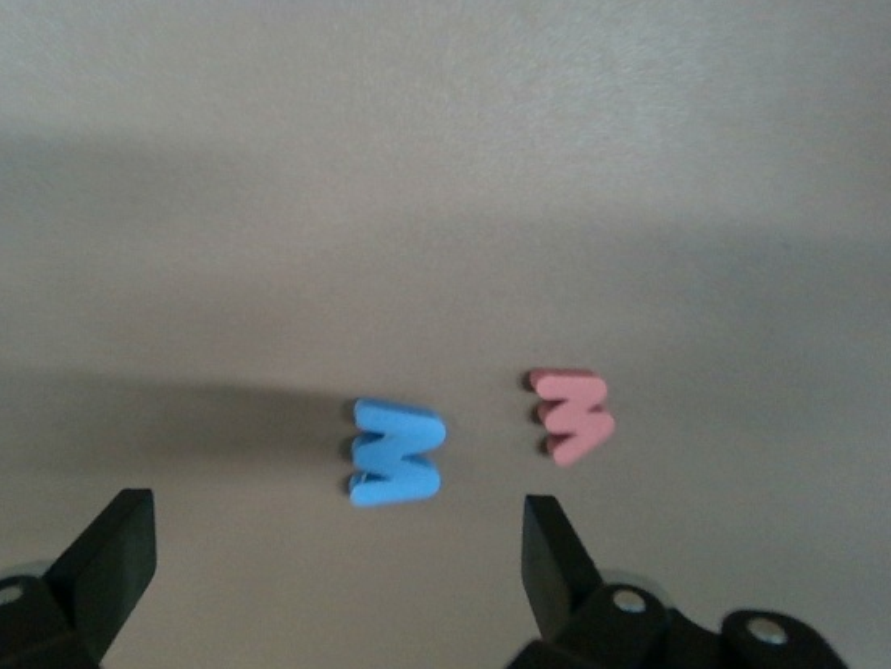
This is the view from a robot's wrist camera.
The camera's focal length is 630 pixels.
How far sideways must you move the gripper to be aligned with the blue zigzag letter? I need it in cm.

Right 1.8 centimetres.

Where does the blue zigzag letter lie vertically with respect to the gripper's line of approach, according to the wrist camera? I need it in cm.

Up 0.9 centimetres.

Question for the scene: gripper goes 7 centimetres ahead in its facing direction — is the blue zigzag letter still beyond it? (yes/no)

No.

